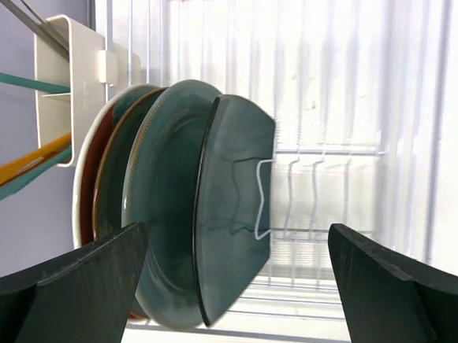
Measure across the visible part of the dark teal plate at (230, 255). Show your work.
Actual size ≈ 17.3 cm
Edge pixels: (229, 308), (237, 96)
Size in the image = sqrt((237 - 229)^2 + (308 - 96)^2) = 212 px
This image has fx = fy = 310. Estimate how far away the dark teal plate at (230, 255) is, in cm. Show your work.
Distance = focal length * actual size / size in the image = 310 * 17.3 / 212 = 25.3 cm
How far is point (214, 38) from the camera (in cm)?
38.7
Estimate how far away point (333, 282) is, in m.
0.399
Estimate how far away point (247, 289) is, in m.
0.413
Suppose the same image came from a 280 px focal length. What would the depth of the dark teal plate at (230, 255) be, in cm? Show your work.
Distance = focal length * actual size / size in the image = 280 * 17.3 / 212 = 22.8 cm
